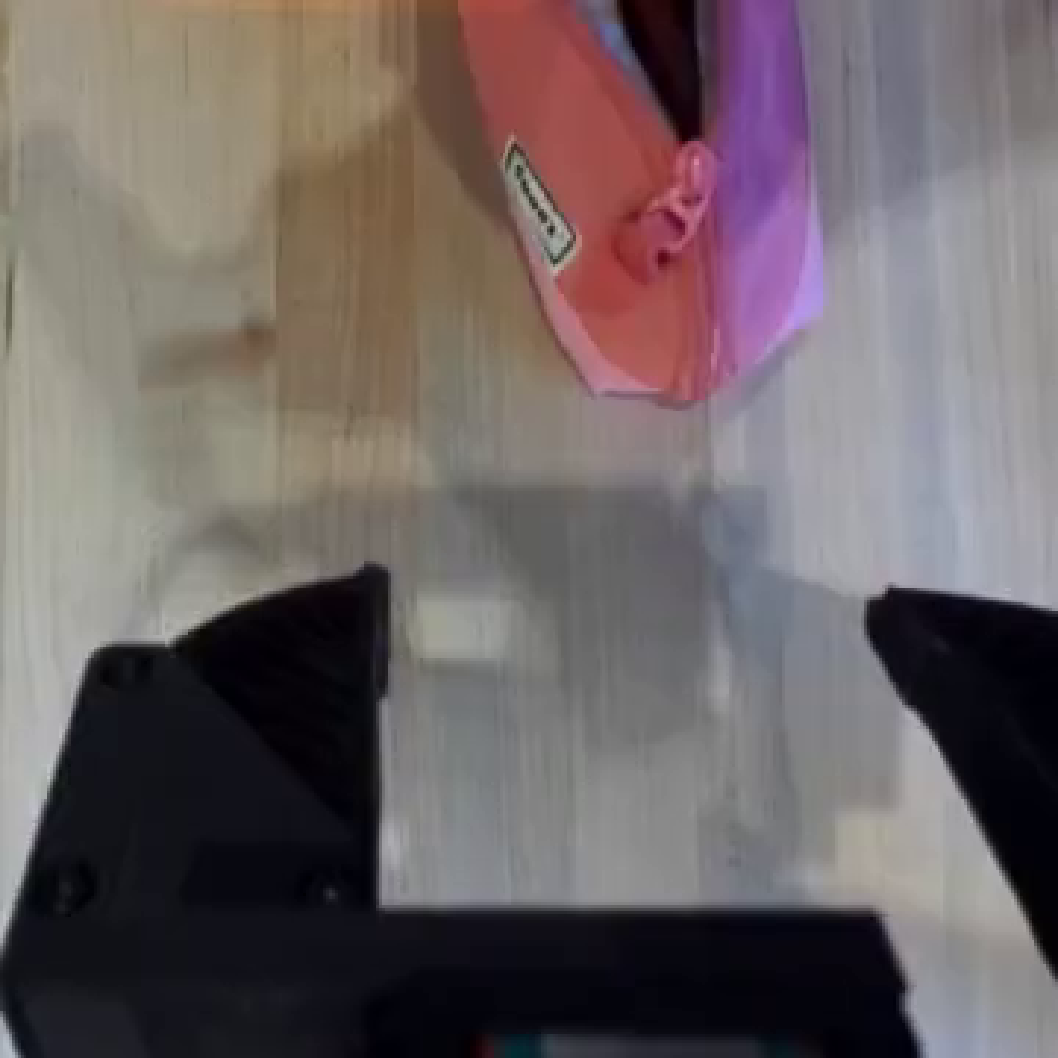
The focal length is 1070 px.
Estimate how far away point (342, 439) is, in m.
0.344
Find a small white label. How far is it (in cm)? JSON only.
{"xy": [539, 218], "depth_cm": 30.3}
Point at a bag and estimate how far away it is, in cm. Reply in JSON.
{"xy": [639, 89], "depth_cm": 24.6}
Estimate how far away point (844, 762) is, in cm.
32.3
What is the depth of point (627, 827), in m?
0.327
